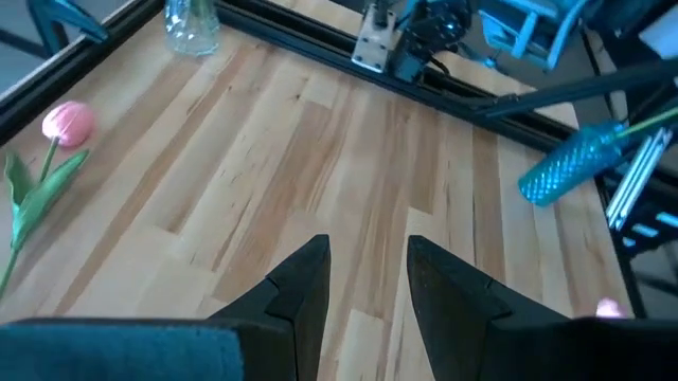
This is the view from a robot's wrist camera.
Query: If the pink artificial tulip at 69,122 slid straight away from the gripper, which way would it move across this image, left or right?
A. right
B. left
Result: B
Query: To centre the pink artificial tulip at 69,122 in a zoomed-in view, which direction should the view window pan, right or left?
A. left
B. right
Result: A
